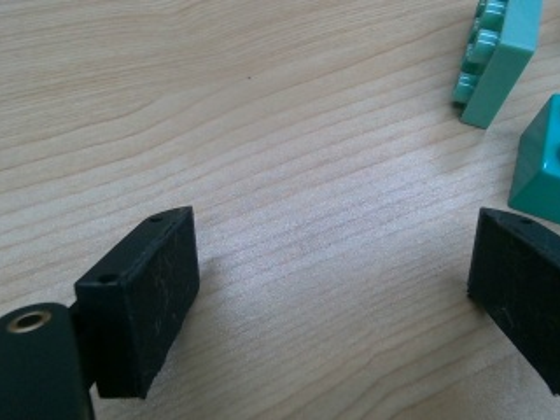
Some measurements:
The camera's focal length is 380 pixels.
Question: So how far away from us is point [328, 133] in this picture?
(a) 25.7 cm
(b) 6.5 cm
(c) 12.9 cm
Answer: (c)

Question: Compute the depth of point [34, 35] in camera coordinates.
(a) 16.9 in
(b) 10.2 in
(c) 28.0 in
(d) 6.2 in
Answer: (d)

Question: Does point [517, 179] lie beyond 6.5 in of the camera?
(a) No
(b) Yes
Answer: (a)

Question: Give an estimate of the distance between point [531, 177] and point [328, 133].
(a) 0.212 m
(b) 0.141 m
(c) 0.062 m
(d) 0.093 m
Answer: (c)

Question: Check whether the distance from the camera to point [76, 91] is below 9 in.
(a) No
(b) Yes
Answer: (b)

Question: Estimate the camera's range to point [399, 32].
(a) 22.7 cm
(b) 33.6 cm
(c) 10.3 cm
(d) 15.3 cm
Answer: (d)

